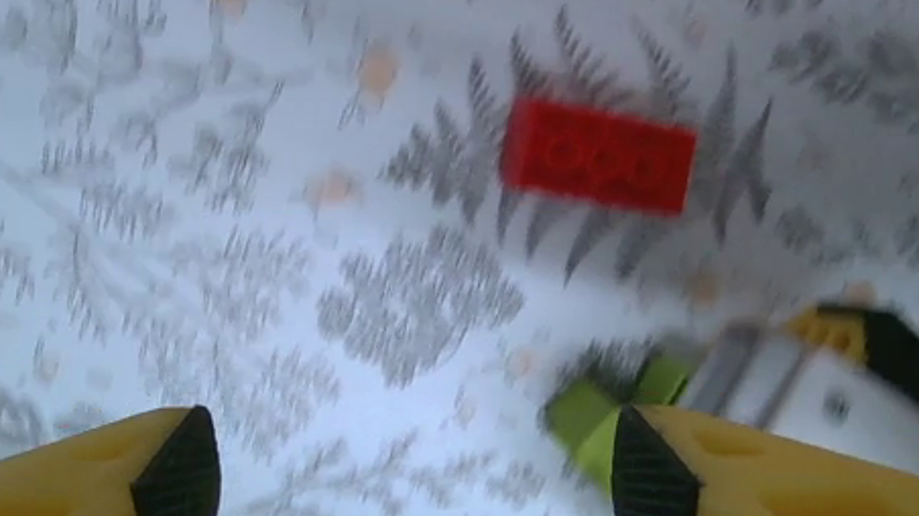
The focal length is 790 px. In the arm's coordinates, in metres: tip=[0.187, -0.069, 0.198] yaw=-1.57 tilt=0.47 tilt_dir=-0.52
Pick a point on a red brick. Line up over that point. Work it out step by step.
Red brick: at (596, 155)
Where the gripper would land: (280, 230)
Error right in the picture ~ 0.108 m
Error up in the picture ~ 0.024 m
Picture right, in the arm's axes = (cos(yaw), sin(yaw)) = (cos(-1.57), sin(-1.57)) = (0.001, -1.000)
Picture up, in the arm's axes = (-sin(yaw), cos(yaw)) = (1.000, 0.001)
Move = error right * picture right + error up * picture up = 0.108 * (0.001, -1.000) + 0.024 * (1.000, 0.001) = (0.024, -0.108) m
Goal = tip + move = (0.187, -0.069) + (0.024, -0.108) = (0.211, -0.177) m
Length of the move = sqrt(0.024**2 + (-0.108)**2) = 0.111 m
Lined up before the move (within 0.02 m)? 0.111 >= 0.02, so no
